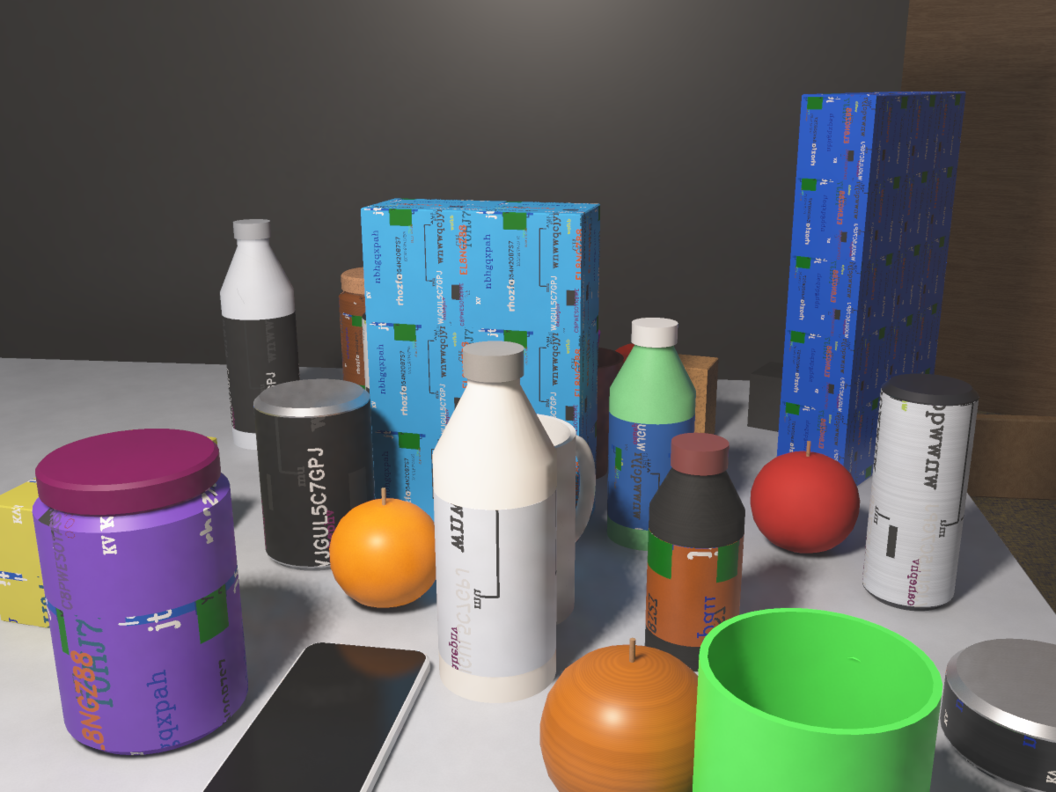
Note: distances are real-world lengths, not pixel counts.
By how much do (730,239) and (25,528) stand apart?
2.714ft

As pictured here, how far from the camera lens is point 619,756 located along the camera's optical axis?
41.0cm

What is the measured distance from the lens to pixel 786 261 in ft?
3.896

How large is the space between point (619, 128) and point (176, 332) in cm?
59.9

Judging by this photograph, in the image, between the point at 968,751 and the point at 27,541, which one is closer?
the point at 968,751

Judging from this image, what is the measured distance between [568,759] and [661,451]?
0.293 metres

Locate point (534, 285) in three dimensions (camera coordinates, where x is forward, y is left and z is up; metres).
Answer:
(0.673, -0.004, 0.071)

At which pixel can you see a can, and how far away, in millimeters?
(919, 490), 598 millimeters

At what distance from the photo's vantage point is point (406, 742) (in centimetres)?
50.2

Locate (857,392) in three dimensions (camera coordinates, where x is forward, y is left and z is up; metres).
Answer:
(0.776, -0.244, 0.002)

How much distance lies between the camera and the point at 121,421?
97.2cm

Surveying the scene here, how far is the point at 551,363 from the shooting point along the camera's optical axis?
26.96 inches

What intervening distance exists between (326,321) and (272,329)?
0.407m

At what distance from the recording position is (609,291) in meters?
1.223

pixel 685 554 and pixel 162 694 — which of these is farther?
pixel 685 554

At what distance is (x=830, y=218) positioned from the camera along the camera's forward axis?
744mm

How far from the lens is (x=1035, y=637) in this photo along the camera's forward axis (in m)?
0.593
